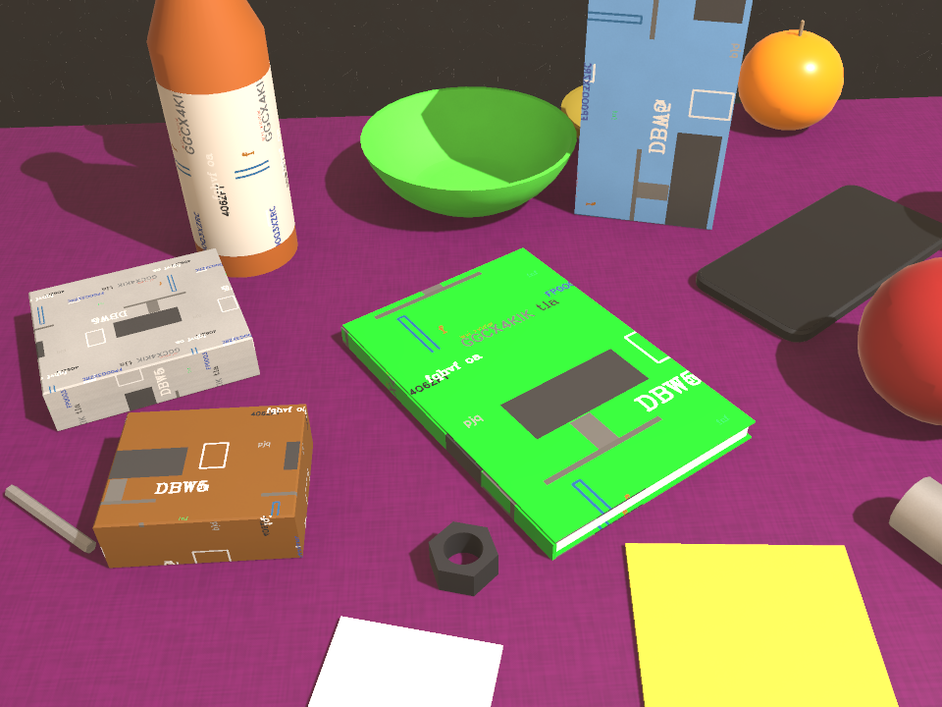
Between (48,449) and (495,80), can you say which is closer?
(48,449)

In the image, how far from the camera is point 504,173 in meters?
0.644

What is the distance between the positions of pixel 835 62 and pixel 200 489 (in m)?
0.507

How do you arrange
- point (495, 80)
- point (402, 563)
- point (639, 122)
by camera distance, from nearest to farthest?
point (402, 563) → point (639, 122) → point (495, 80)

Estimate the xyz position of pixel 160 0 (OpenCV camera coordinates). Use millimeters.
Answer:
(-154, -175, 476)

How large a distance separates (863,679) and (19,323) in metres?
0.456

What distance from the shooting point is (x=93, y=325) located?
1.611 ft

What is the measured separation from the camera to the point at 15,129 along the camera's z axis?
0.709 meters

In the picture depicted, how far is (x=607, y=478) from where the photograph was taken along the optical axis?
42.7cm

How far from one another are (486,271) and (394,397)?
10.3 cm

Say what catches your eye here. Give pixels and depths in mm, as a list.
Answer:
- phone (820,261): 555 mm
- box (138,338): 483 mm

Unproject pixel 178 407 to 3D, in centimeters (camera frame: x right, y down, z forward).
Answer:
(-14.7, 2.7, 48.1)

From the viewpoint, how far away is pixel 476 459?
1.433 ft

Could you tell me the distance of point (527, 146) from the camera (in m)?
0.648

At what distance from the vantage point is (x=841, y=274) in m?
0.545

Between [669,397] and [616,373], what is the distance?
1.16 inches

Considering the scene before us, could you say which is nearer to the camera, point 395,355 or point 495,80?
point 395,355

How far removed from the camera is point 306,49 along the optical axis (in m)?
0.855
